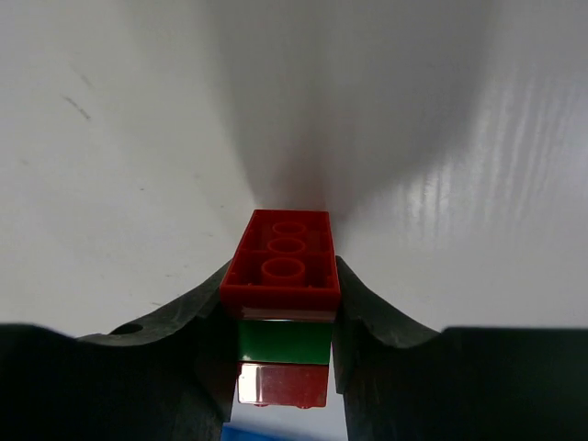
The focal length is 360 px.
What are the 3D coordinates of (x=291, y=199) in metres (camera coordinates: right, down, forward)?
(-0.005, -0.008, 0.157)

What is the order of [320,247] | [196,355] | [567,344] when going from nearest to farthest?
1. [567,344]
2. [196,355]
3. [320,247]

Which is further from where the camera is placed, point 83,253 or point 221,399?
point 83,253

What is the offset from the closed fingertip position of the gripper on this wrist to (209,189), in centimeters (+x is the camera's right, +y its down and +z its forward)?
(-3.7, -3.2, 1.8)

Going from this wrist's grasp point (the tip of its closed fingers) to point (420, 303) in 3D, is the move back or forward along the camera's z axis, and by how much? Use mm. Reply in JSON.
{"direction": "forward", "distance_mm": 28}

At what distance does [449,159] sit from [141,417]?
0.379 feet

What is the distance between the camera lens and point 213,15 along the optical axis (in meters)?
0.116

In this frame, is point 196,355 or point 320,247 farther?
point 320,247

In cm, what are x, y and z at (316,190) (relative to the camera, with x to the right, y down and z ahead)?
(0.6, -1.1, 15.0)

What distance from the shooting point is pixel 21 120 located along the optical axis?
173mm

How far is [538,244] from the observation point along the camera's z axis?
5.40 inches

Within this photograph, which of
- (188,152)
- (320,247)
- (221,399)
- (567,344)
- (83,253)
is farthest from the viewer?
(83,253)

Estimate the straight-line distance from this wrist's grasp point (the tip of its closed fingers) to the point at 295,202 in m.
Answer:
0.027

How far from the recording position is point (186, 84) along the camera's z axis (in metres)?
0.135

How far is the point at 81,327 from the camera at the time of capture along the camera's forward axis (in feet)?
1.078

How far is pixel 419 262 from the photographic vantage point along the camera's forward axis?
16.0 cm

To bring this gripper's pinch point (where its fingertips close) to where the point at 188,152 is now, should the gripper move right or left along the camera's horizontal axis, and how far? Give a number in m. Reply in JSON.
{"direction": "left", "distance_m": 0.043}

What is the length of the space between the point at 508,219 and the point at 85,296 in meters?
0.295

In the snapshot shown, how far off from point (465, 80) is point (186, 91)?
0.098 meters

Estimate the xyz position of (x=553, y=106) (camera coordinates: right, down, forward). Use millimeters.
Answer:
(74, -33, 105)

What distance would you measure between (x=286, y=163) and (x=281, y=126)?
0.052ft

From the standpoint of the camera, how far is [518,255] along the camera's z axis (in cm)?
14.3

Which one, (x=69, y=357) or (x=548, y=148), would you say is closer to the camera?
(x=69, y=357)

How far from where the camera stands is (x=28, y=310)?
13.35 inches

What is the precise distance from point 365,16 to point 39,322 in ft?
1.338

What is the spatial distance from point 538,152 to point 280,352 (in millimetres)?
104

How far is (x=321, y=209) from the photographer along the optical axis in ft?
0.513
